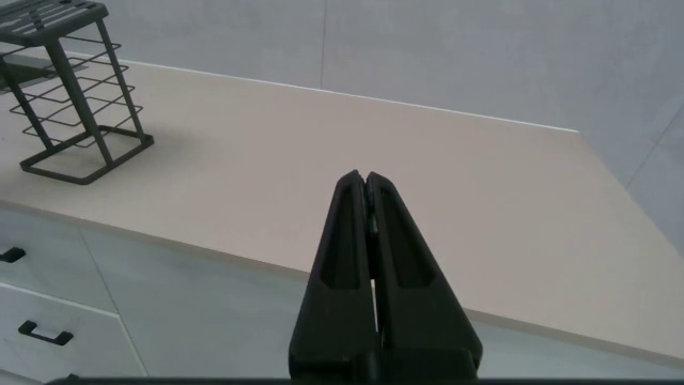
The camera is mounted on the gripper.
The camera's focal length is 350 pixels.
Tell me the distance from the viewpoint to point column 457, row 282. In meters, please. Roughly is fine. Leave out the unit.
0.40
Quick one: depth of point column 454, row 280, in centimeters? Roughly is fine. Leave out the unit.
40
